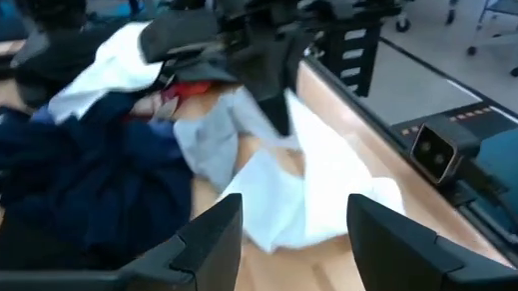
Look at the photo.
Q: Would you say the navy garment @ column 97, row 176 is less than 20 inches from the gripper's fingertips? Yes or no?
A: yes
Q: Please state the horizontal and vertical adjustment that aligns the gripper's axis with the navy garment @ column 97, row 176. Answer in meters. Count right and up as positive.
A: -0.149, -0.052
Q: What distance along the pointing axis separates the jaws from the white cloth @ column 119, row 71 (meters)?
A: 0.260
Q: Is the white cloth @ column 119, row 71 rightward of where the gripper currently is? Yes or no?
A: no
